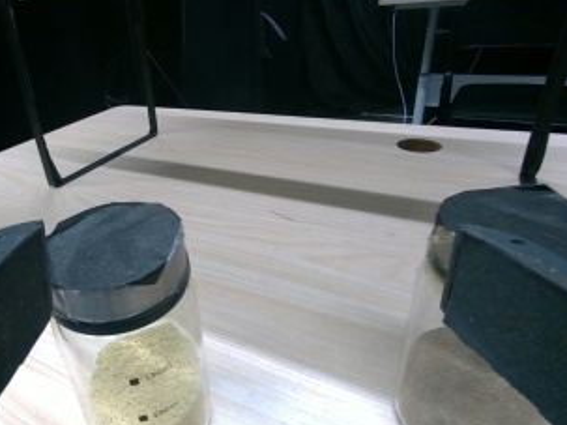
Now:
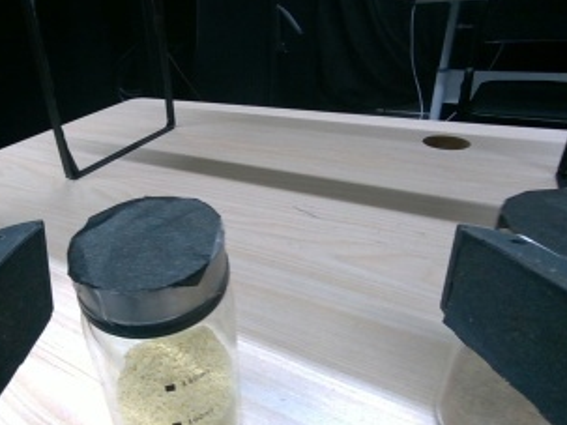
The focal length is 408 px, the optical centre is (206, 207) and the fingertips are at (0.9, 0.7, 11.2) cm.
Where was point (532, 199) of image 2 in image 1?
[467, 198]
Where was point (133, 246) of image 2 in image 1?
[97, 248]
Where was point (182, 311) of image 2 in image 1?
[143, 308]
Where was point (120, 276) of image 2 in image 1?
[83, 276]
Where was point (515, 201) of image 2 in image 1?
[452, 200]
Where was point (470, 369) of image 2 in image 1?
[424, 360]
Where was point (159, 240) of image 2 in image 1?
[121, 242]
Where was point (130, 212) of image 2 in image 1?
[96, 217]
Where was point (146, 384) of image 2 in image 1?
[118, 382]
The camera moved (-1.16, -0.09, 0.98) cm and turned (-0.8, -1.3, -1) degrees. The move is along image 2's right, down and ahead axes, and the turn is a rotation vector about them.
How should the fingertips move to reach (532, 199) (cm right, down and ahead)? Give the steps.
Match in image 1: (467, 198)
Lens distortion: small
Without the rotation = (467, 198) rotated by (0.8, 1.3, 1) degrees = (480, 197)
Parallax in x = 480 - 532 = -52 px
Pixels from centre = 480 - 206 = 274 px
Depth = (focal length * move right - pixels from centre * move ahead) / parallax = (408 * (-1.16) - 274 * 0.98) / (-52) = (-473.28 - 268.52) / (-52) = -741.8 / (-52) = 14.3 cm
Right of the camera = (x - centre x) * depth / focal length = (532 - 206) * 14.3 / 408 = 11.4 cm
Down from the camera = (y - centre y) * depth / focal length = (199 - 207) * 14.3 / 408 = -0.3 cm
Offset = (right, down, depth) - fingertips = (11.4, -0.3, 14.3) - (0.9, 0.7, 11.2) = (10.5, -1.0, 3.1) cm
Between the fingers? no
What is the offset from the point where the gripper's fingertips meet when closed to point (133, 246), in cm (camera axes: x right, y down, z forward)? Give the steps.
Match in image 1: (97, 248)
Lens distortion: small
Without the rotation = (97, 248) rotated by (0.8, 1.3, 1) degrees = (106, 240)
Parallax in x = 106 - 133 = -27 px
Pixels from centre = 106 - 206 = -100 px
Depth = (focal length * move right - pixels from centre * move ahead) / parallax = (408 * (-1.16) - (-100) * 0.98) / (-27) = (-473.28 - (-98)) / (-27) = -375.28 / (-27) = 13.9 cm
Right of the camera = (x - centre x) * depth / focal length = (133 - 206) * 13.9 / 408 = -2.5 cm
Down from the camera = (y - centre y) * depth / focal length = (246 - 207) * 13.9 / 408 = 1.3 cm
Offset = (right, down, depth) - fingertips = (-2.5, 1.3, 13.9) - (0.9, 0.7, 11.2) = (-3.4, 0.6, 2.7) cm
Between the fingers? no
